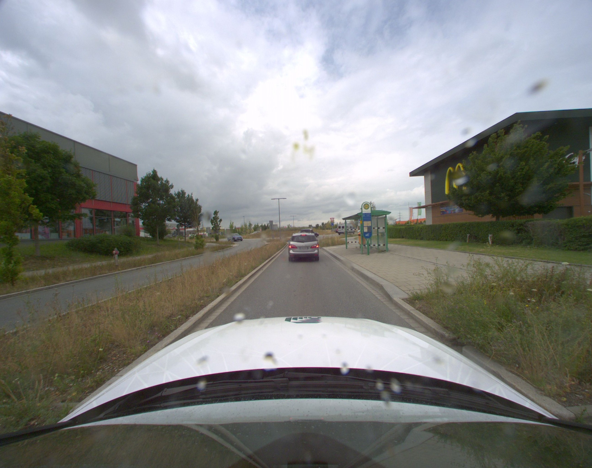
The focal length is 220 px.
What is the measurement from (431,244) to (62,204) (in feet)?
82.1

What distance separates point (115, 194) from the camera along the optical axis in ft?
95.6

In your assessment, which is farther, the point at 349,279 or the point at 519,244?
the point at 519,244

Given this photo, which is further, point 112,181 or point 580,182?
point 112,181

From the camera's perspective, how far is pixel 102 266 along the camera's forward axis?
12541mm

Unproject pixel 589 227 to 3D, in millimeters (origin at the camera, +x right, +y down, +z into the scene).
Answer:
(11654, -205, 8910)

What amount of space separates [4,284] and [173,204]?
20793 mm

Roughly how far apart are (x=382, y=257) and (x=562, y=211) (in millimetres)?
19306

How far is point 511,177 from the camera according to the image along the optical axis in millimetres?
12135

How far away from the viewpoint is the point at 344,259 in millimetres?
11235

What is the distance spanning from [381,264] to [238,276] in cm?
548

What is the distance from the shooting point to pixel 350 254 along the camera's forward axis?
13.5 m

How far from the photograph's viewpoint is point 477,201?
12.8 metres

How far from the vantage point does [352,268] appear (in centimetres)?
903

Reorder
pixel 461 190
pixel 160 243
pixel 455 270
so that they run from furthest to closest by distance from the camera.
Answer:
pixel 160 243
pixel 461 190
pixel 455 270

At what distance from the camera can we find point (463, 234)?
1566cm

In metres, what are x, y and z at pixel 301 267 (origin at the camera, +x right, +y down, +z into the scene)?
(0.08, 1.56, 10.06)

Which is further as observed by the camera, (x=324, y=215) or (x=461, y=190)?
(x=324, y=215)

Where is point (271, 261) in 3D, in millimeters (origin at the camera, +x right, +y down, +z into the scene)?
(-1634, 1618, 12759)

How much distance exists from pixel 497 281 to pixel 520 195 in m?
10.9

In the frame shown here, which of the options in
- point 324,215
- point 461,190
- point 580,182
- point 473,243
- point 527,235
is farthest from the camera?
point 324,215

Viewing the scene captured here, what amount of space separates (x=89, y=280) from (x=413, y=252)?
15254 mm

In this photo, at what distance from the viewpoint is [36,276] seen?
9.45 metres
